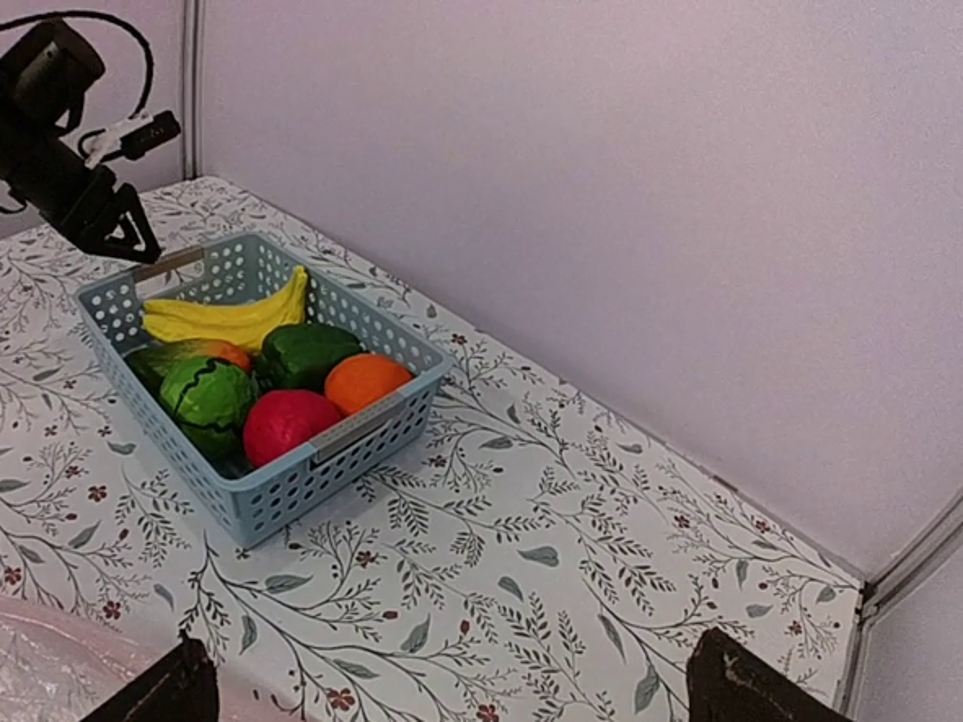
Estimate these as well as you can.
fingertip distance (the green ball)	324 millimetres.
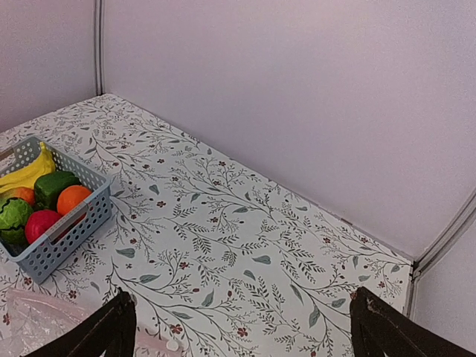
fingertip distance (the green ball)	415 millimetres.
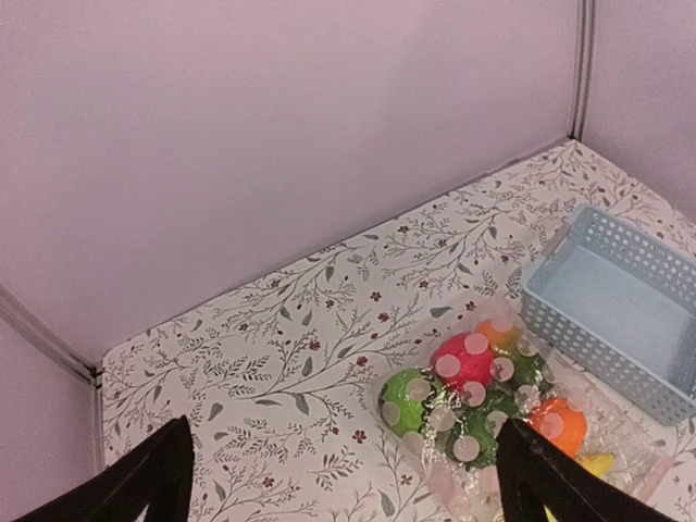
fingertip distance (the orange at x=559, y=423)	319 millimetres.
